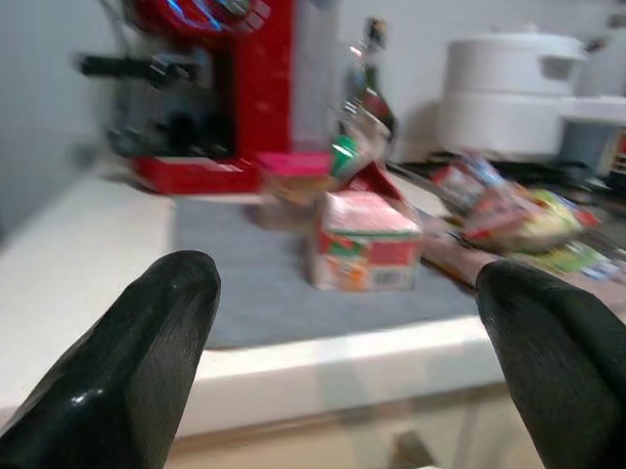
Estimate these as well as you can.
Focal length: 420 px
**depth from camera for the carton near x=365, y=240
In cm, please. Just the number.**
27.0

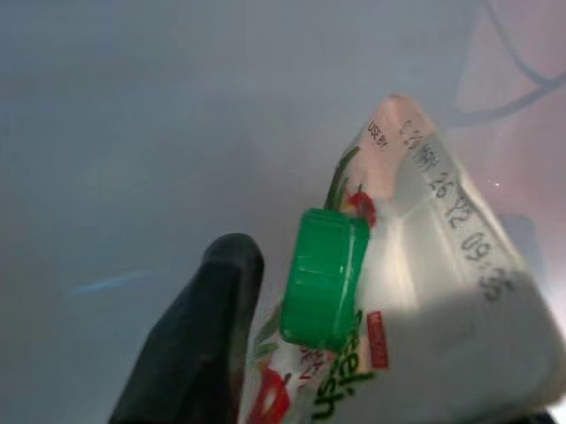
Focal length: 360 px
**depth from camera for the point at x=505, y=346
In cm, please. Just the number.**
6.7

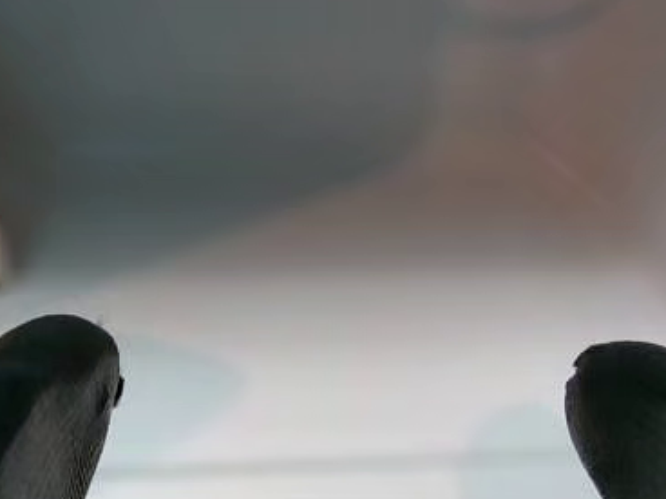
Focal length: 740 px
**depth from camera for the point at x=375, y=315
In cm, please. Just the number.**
23.8

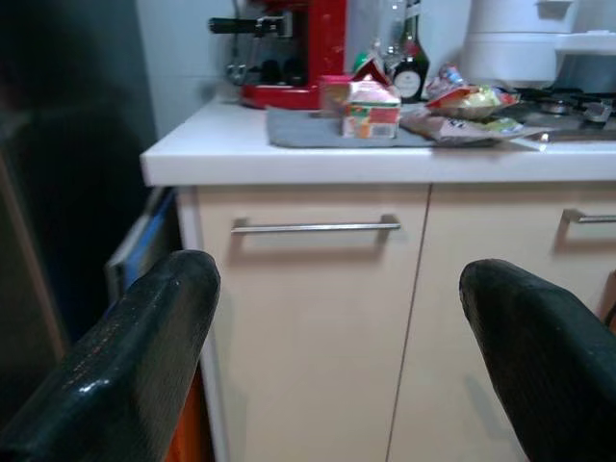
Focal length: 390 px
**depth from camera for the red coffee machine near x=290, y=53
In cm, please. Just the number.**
85.4

